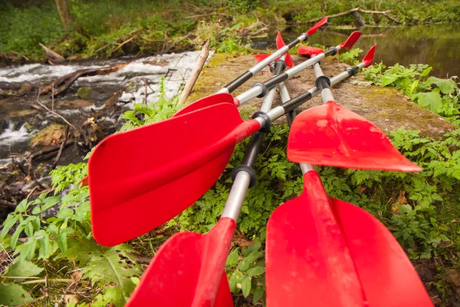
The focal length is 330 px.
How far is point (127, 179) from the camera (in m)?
1.00
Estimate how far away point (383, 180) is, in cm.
136.9
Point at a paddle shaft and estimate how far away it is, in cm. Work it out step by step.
Location: (249, 160)
Edges: (231, 218), (283, 57)
Size in pixels = √((283 - 231)² + (218 - 57)²) = 169 px
True size ≈ 63.4 cm
Distance = focal length × true size / size in pixels = 330 × 63.4 / 169 = 123.8 cm
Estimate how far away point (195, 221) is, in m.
1.34
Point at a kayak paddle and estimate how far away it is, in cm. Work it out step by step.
Location: (169, 165)
Edges: (93, 209), (357, 66)
Size in pixels = √((357 - 93)² + (209 - 66)²) = 300 px
True size ≈ 100.3 cm
Distance = focal length × true size / size in pixels = 330 × 100.3 / 300 = 110.3 cm
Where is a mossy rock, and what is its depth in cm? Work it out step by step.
Location: (48, 136)
Edges: (31, 143), (64, 130)
Size in pixels = √((64 - 31)² + (143 - 130)²) = 35 px
True size ≈ 31.0 cm
Distance = focal length × true size / size in pixels = 330 × 31.0 / 35 = 292.3 cm
